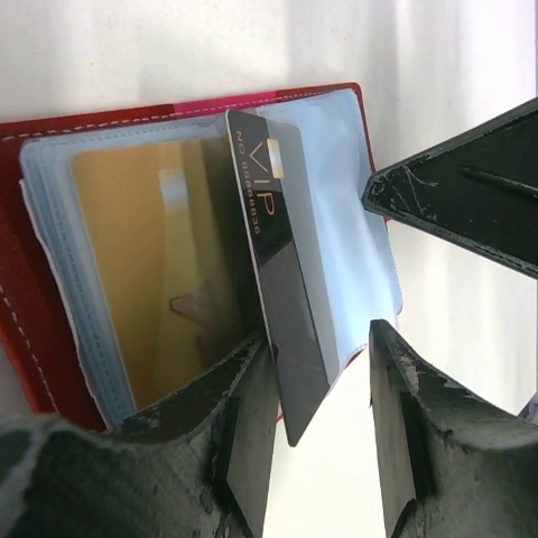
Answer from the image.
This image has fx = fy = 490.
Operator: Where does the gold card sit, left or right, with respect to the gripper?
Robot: Left.
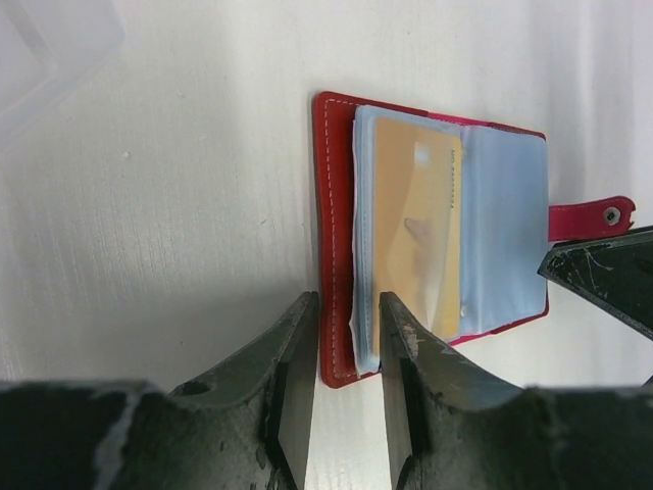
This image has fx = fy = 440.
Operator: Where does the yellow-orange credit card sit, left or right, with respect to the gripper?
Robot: Right.
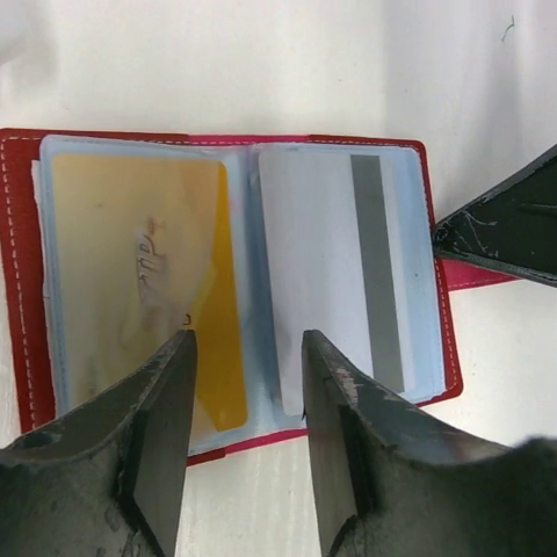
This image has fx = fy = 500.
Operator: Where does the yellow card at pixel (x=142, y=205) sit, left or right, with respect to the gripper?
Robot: Left.
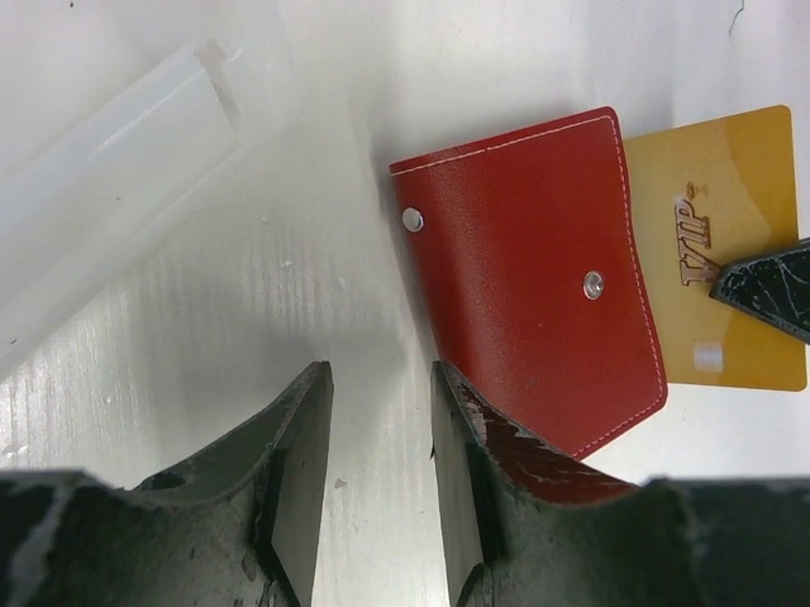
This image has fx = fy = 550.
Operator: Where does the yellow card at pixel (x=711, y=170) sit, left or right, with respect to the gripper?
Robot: Right.
